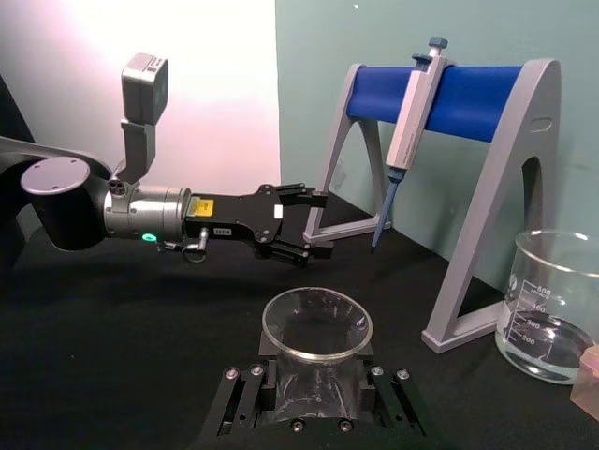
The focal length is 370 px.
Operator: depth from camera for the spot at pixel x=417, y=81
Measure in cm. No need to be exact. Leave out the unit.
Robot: 38
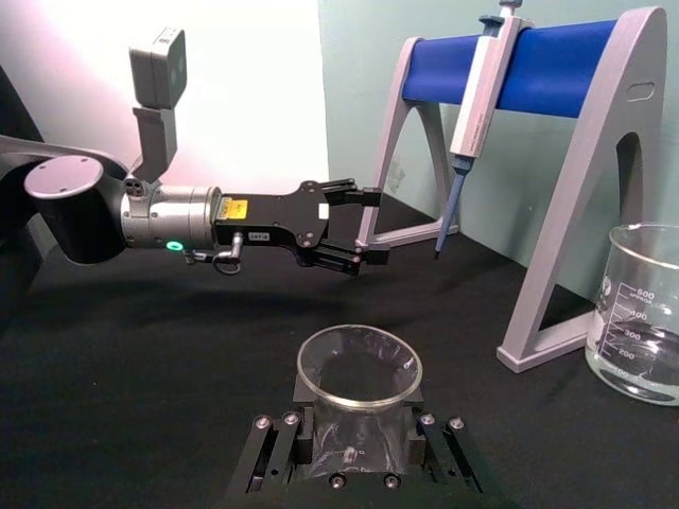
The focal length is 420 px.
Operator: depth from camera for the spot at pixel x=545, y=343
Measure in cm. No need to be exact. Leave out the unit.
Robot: 37
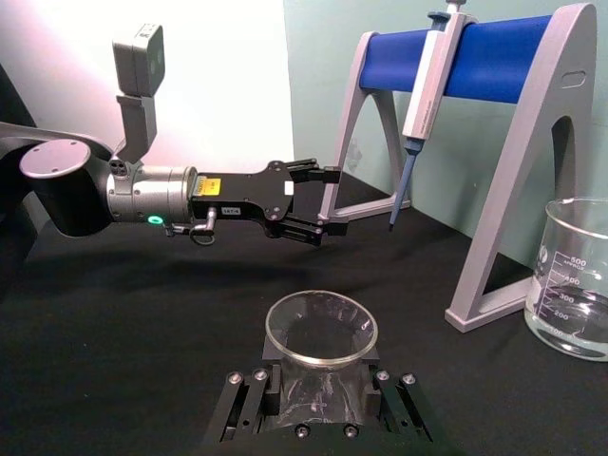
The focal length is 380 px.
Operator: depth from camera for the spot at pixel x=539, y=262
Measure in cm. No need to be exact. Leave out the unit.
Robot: 33
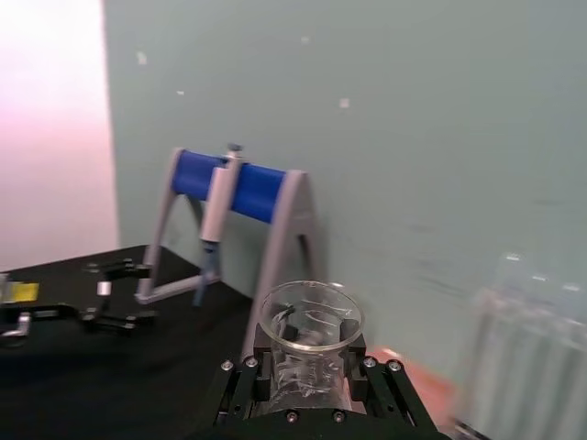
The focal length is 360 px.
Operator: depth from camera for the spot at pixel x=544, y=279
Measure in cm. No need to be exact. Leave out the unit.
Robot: 35
